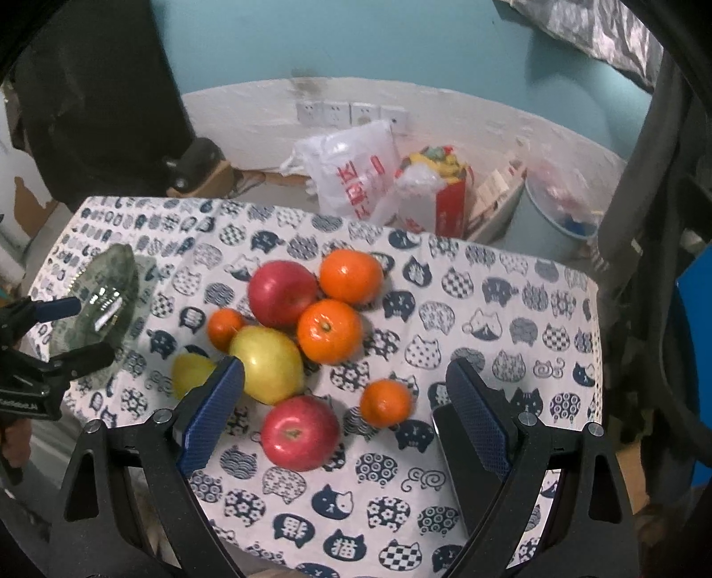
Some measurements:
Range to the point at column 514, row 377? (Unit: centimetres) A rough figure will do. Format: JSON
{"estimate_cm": 25}
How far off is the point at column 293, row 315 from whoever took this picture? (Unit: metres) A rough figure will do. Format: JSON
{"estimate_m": 0.27}
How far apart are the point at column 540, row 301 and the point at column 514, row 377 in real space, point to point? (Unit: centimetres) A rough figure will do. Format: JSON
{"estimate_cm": 10}
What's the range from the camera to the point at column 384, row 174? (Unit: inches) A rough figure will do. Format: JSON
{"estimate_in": 28}
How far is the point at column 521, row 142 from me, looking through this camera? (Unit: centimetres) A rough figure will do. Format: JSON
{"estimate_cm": 54}
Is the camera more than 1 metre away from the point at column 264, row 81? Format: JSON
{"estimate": false}
